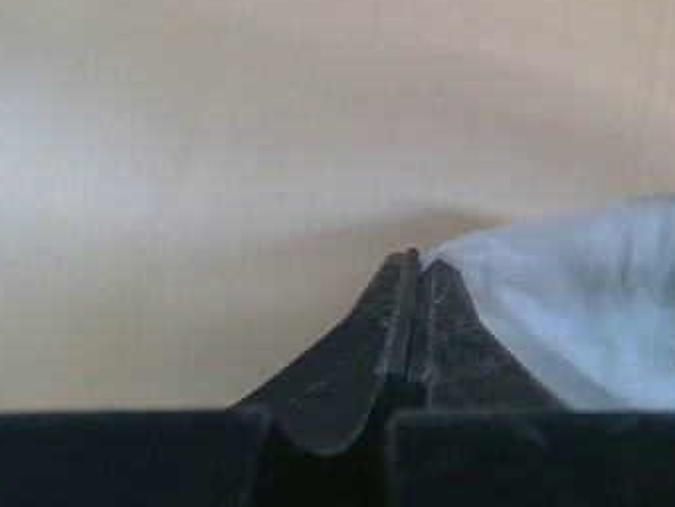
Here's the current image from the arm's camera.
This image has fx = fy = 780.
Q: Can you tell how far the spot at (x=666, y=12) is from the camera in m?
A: About 0.362 meters.
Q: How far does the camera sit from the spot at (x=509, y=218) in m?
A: About 0.333 meters.
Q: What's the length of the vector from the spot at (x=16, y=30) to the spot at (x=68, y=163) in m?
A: About 0.049 meters.
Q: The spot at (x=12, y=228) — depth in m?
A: About 0.278 meters.
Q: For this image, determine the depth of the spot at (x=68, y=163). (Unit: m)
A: About 0.283 meters.
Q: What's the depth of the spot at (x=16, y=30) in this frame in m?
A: About 0.278 meters.
